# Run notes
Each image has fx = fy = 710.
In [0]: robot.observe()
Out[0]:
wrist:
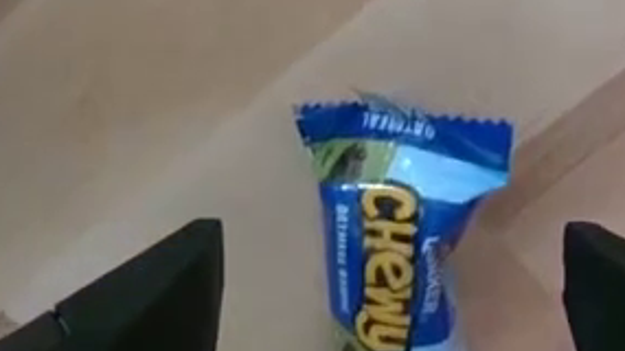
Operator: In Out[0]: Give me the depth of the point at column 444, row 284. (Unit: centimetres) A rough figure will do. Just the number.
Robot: 13
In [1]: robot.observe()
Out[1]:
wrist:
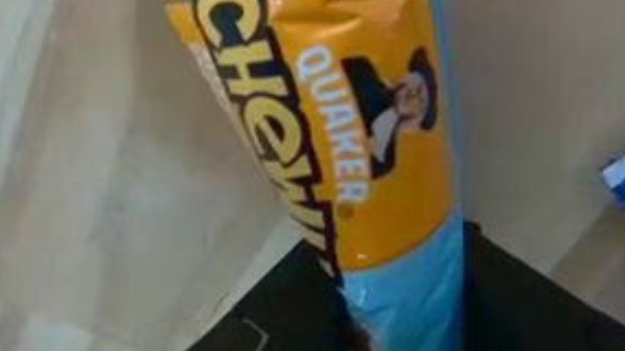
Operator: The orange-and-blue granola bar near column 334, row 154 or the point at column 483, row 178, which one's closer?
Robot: orange-and-blue granola bar near column 334, row 154
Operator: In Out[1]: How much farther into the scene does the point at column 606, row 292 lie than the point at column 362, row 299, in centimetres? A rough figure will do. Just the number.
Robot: 4
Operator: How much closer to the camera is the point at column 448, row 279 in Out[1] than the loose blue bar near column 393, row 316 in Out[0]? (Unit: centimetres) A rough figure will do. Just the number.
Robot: 5
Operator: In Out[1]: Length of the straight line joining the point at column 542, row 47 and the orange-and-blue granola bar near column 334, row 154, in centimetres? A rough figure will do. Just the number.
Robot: 4
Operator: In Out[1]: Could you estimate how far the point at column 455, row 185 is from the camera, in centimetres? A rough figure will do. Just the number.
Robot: 8
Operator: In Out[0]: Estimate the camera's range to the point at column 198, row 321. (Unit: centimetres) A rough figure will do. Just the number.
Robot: 9
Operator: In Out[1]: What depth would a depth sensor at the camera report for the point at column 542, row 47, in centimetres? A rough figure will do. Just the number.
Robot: 9
